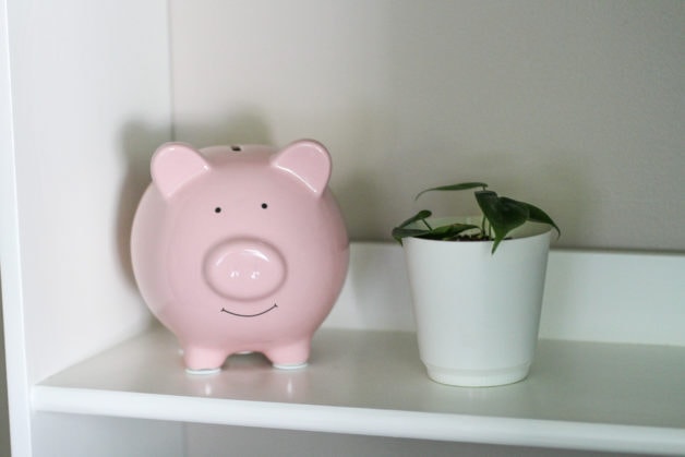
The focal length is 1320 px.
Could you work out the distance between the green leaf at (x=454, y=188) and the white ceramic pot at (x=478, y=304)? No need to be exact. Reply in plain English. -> Close to 10 centimetres.
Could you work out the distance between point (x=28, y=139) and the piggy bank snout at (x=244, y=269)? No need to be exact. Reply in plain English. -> Close to 18 centimetres.
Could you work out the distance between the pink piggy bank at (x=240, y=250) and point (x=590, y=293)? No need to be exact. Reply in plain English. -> Close to 31 centimetres.
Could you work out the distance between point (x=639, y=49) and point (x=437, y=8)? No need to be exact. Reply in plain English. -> Close to 17 centimetres.
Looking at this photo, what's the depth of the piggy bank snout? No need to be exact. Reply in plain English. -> It's roughly 97 centimetres from the lens.
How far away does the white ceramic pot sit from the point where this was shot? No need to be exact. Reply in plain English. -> Around 96 centimetres.
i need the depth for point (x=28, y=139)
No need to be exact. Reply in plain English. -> It's 96 centimetres away.
